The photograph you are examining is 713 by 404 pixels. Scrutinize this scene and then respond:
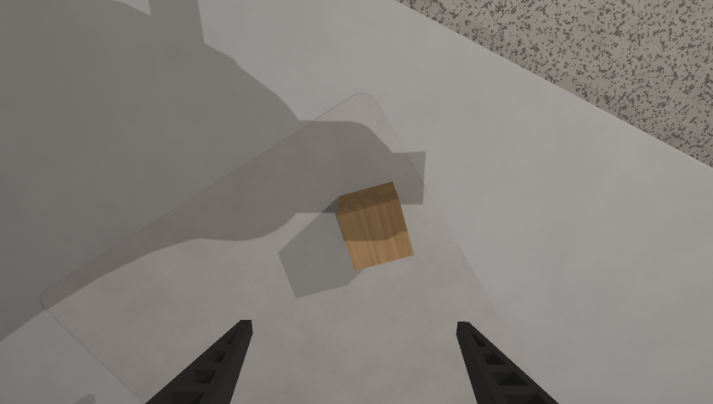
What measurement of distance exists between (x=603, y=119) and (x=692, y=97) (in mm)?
874

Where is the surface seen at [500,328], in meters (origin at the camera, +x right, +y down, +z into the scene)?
(0.119, 0.104, 0.302)

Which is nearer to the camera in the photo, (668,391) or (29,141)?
(29,141)

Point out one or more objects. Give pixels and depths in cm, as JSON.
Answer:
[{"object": "cube", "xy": [373, 225], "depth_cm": 22.9}]

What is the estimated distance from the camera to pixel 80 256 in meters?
0.279

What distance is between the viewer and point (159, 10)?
0.739 feet

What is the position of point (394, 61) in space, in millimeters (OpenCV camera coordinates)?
(25, -90, 236)

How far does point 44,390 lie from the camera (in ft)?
1.053

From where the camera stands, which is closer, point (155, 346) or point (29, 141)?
point (29, 141)

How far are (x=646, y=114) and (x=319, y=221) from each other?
94.8cm

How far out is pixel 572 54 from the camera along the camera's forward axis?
2.675ft

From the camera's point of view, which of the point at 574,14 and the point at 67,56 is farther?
the point at 574,14

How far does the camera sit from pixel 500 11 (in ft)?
2.579

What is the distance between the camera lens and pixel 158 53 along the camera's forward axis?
23.3cm

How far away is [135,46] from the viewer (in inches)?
9.12

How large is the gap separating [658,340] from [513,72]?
26.2cm

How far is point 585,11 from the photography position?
0.788 metres

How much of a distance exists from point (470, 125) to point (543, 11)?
72.2cm
